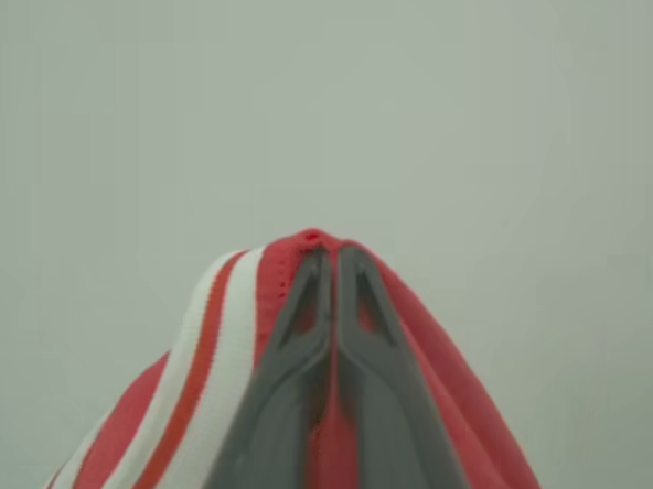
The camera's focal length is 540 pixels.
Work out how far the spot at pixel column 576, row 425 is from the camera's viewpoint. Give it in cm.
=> about 45.3 centimeters
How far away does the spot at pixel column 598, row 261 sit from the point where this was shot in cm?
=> about 42.9 centimeters
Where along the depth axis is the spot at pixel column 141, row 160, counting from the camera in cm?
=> about 46.6 centimeters
